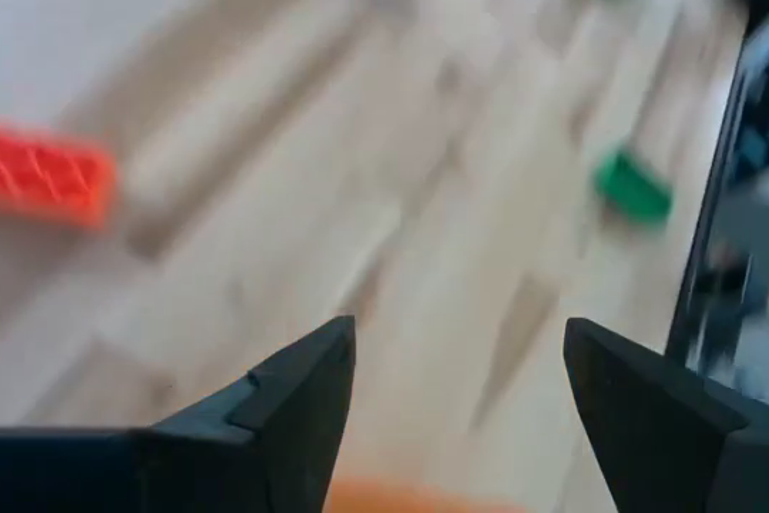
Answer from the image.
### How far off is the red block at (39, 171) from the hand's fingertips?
approx 20.9 cm

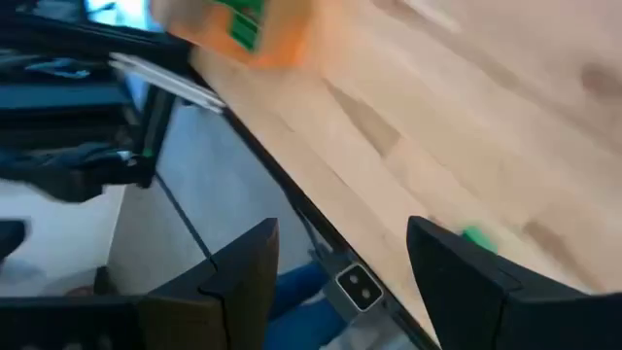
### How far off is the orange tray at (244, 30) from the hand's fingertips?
approx 34.9 cm

